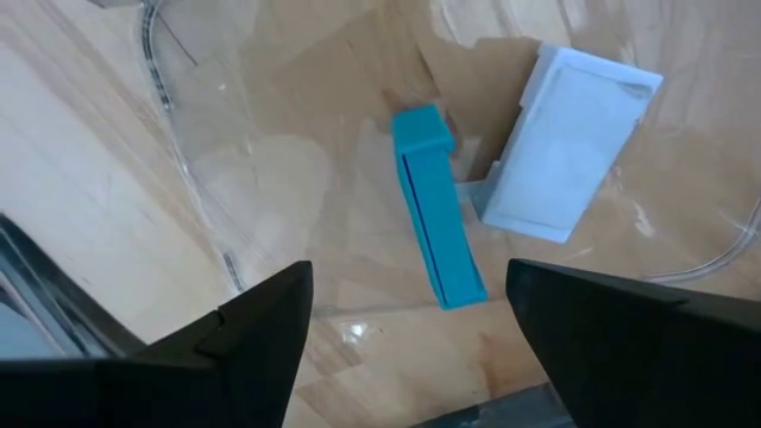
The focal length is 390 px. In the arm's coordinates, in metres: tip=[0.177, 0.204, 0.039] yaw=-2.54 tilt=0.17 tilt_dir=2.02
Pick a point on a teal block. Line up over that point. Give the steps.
Teal block: pixel (435, 208)
Where the gripper would land: (413, 248)
Gap right in the picture ≈ 0.005 m
Gap up in the picture ≈ 0.015 m
Picture right, in the arm's axes = (cos(yaw), sin(yaw)) = (cos(-2.54), sin(-2.54)) = (-0.824, -0.566)
Picture up, in the arm's axes = (-sin(yaw), cos(yaw)) = (0.566, -0.824)
Move = gap right × picture right + gap up × picture up = 0.005 × (-0.824, -0.566) + 0.015 × (0.566, -0.824) = (0.004, -0.015) m
New position = tip + move = (0.177, 0.204) + (0.004, -0.015) = (0.181, 0.189) m
Length of the move = √(0.004² + (-0.015)²) = 0.016 m
Lined up before moving (within 0.02 m)? 0.016 < 0.02, so yes
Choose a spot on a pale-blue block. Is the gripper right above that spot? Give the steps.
Pale-blue block: pixel (565, 143)
Where the gripper would land: (413, 248)
Gap right in the picture ≈ 0.048 m
Gap up in the picture ≈ 0.028 m
Picture right, in the arm's axes = (cos(yaw), sin(yaw)) = (cos(-2.54), sin(-2.54)) = (-0.824, -0.566)
Picture up, in the arm's axes = (-sin(yaw), cos(yaw)) = (0.566, -0.824)
Move = gap right × picture right + gap up × picture up = 0.048 × (-0.824, -0.566) + 0.028 × (0.566, -0.824) = (-0.024, -0.050) m
New position = tip + move = (0.177, 0.204) + (-0.024, -0.050) = (0.153, 0.154) m
Length of the move = √((-0.024)² + (-0.050)²) = 0.055 m
Lined up (within 0.02 m)? 0.055 ≥ 0.02, so no
